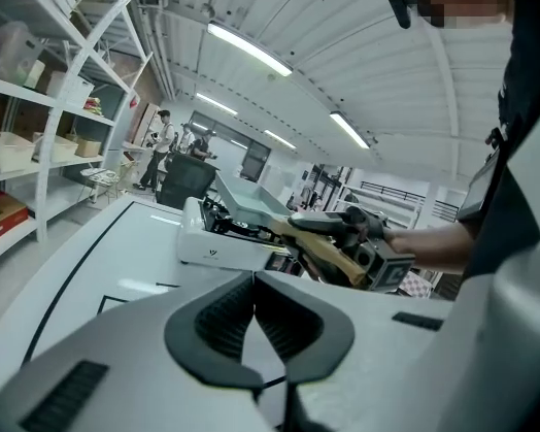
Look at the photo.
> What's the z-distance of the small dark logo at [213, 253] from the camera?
roughly 0.297 m
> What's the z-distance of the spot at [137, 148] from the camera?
roughly 2.251 m
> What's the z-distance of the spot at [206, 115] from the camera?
roughly 3.690 m
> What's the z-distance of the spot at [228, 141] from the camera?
roughly 4.071 m
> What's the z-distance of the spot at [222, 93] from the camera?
roughly 2.941 m
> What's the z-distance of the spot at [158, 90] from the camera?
roughly 2.698 m
